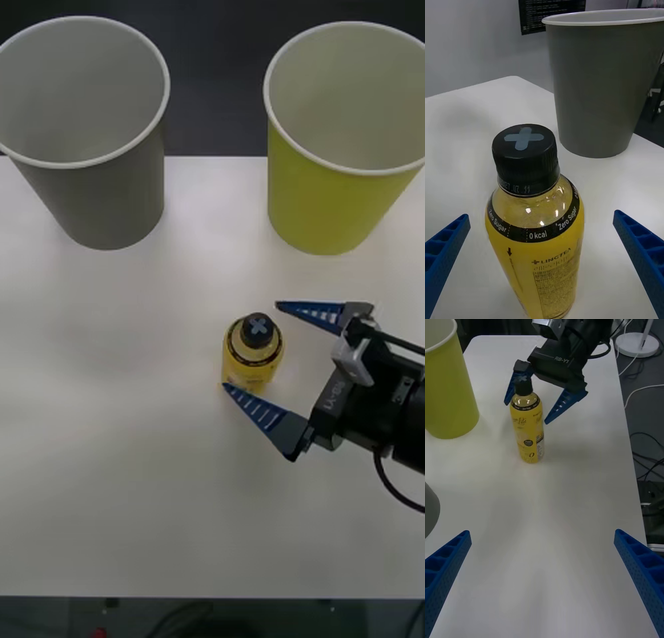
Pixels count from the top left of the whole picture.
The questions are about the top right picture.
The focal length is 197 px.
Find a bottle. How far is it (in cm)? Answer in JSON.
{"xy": [531, 219], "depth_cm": 9.8}
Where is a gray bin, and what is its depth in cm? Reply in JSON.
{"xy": [599, 84], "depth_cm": 28.8}
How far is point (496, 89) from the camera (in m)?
0.722
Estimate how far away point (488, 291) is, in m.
0.223
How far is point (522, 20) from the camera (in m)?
1.226
